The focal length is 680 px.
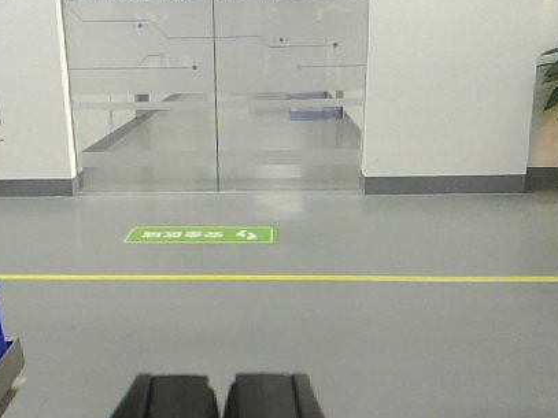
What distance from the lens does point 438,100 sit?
404.7cm

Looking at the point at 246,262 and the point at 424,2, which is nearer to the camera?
the point at 246,262

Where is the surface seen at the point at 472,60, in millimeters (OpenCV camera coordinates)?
(1086, -835, 3997)

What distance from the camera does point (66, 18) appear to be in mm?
3963

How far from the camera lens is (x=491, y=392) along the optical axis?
194.4cm

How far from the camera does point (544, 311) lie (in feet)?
8.17

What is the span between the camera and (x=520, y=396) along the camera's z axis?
1921 millimetres

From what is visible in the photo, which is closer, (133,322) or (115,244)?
(133,322)

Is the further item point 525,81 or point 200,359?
point 525,81

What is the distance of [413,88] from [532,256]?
1.36 m

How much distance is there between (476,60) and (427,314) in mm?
2049

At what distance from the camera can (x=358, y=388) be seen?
6.387 ft

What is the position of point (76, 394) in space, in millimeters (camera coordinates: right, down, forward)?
(-579, 532, 1879)

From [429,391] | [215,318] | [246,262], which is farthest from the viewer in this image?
[246,262]

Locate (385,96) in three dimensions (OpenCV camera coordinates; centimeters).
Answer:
(61.8, -65.1, 404.1)

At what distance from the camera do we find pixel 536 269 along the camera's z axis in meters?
2.90

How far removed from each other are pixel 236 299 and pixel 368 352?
0.61 meters

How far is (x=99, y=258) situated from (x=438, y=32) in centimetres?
229.7

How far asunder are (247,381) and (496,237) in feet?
11.07

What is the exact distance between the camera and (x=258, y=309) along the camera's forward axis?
8.142 ft

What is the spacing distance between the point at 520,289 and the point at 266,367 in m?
1.14

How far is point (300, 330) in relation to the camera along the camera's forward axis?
2301 millimetres

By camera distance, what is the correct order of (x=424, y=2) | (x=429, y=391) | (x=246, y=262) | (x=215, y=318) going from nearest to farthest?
1. (x=429, y=391)
2. (x=215, y=318)
3. (x=246, y=262)
4. (x=424, y=2)
